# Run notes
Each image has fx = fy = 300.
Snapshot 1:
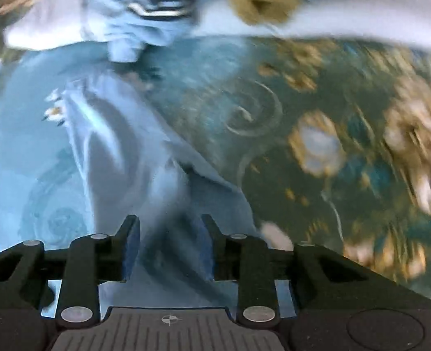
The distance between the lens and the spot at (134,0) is 0.407 m.
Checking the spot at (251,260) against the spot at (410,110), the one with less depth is the spot at (251,260).
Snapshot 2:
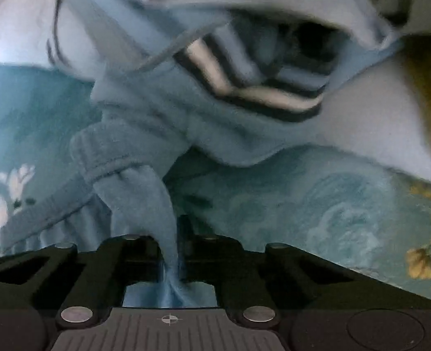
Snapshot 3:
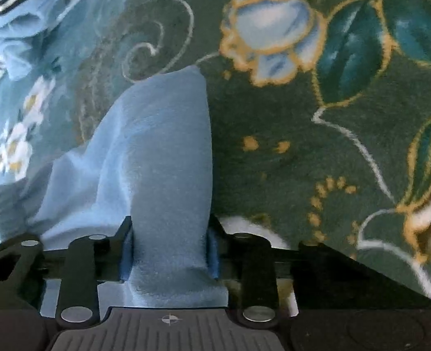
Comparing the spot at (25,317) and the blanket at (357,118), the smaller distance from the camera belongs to the spot at (25,317).
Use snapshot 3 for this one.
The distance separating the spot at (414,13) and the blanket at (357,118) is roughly 0.070 m.
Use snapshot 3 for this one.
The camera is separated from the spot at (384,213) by 0.127 m.
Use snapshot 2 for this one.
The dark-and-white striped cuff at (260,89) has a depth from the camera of 0.157 m.
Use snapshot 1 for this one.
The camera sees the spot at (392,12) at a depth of 0.362 m.
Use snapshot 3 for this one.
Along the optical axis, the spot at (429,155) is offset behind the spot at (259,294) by 0.049 m.
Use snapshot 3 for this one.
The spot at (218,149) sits 0.182 m from the camera.
